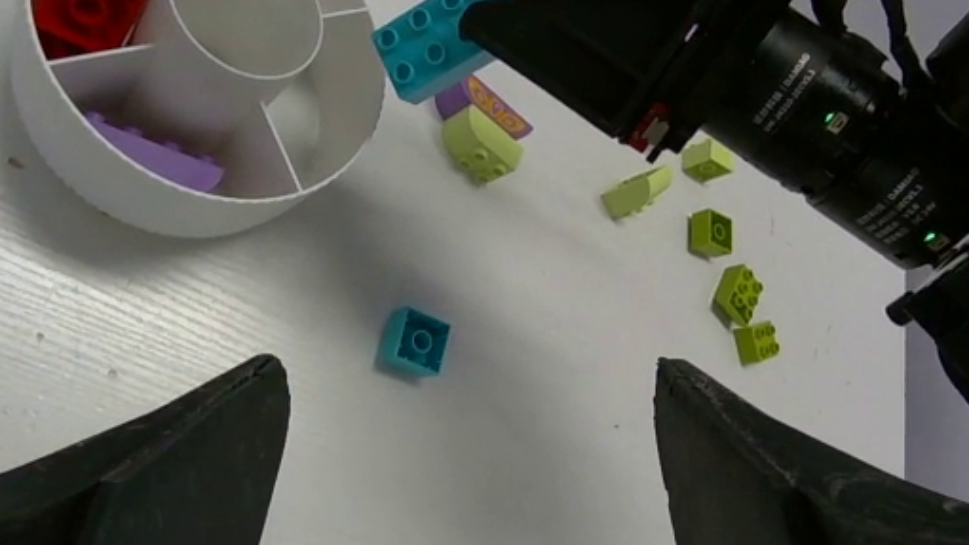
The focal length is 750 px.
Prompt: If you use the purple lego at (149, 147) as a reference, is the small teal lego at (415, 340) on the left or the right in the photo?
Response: right

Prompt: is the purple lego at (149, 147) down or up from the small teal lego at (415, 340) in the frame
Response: up

